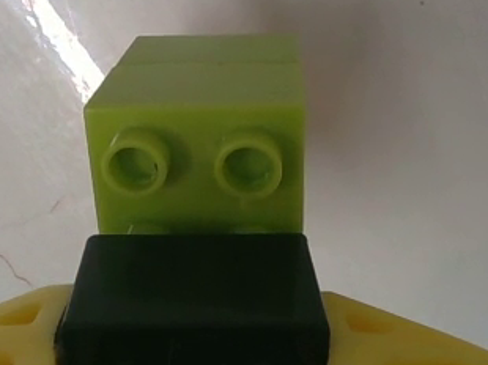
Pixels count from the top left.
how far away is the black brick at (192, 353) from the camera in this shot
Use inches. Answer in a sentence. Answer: The black brick at (192, 353) lies at roughly 2.8 inches from the camera.
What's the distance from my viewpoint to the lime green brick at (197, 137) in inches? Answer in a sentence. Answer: The lime green brick at (197, 137) appears at a camera distance of 3.4 inches.
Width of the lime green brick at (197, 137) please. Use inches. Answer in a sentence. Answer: The physical width of the lime green brick at (197, 137) comes out to 1.2 inches.
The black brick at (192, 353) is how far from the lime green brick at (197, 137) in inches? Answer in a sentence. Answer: As the crow flies, the lime green brick at (197, 137) to the black brick at (192, 353) is 1.1 inches.
